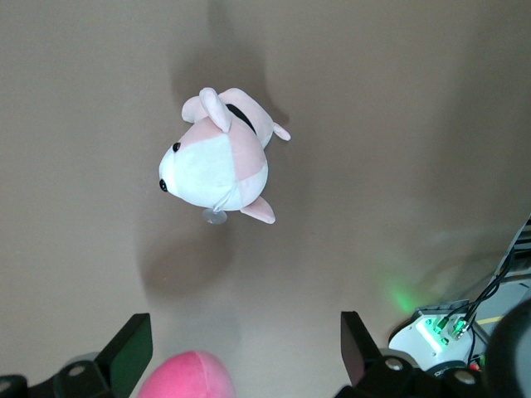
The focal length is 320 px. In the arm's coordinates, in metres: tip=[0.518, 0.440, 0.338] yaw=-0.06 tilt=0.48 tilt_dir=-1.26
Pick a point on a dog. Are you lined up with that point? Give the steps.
Dog: at (217, 166)
Going straight down, the gripper lands at: (219, 165)
Error right in the picture ≈ -0.002 m
Error up in the picture ≈ -0.001 m
Picture right, in the arm's axes = (cos(yaw), sin(yaw)) = (cos(-0.06), sin(-0.06)) = (0.998, -0.060)
Picture up, in the arm's axes = (-sin(yaw), cos(yaw)) = (0.060, 0.998)
Move = error right × picture right + error up × picture up = -0.002 × (0.998, -0.060) + (-0.001) × (0.060, 0.998) = (-0.002, -0.001) m
New position = tip + move = (0.518, 0.440) + (-0.002, -0.001) = (0.516, 0.439) m
Length of the move = √((-0.002)² + (-0.001)²) = 0.002 m
Lined up (within 0.02 m)? 0.002 < 0.02, so yes
